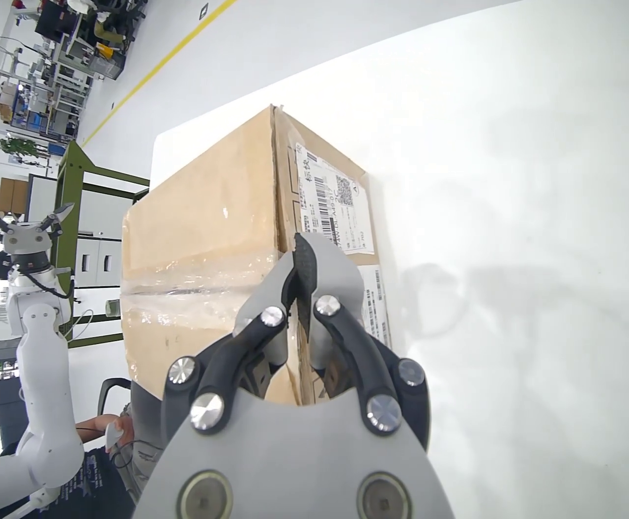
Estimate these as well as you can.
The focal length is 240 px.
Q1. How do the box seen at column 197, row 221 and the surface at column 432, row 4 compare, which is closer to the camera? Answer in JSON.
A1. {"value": "box seen at column 197, row 221"}

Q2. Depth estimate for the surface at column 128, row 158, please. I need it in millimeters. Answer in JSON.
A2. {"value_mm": 2533}

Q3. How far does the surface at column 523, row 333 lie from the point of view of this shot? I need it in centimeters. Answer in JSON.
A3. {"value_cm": 19.0}

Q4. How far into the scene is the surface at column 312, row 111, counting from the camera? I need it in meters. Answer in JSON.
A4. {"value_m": 0.333}

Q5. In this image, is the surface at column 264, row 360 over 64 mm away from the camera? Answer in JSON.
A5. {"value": true}

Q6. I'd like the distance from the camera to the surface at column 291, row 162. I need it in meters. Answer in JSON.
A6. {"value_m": 0.162}

